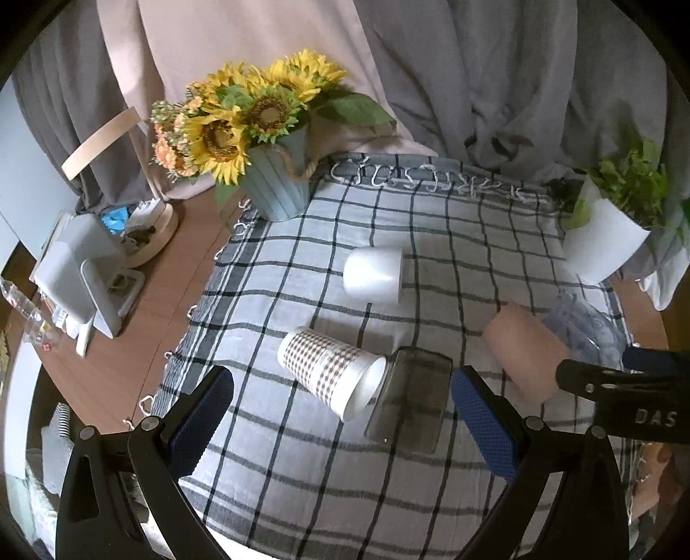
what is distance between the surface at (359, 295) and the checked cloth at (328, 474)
20.4 centimeters

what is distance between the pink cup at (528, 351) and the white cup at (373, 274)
19.0 centimeters

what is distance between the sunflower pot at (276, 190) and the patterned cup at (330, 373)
28.8 centimeters

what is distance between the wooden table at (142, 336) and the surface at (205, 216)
28.6 centimeters

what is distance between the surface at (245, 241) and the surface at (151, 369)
26.4 centimeters

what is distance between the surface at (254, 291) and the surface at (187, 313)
11.8 centimeters

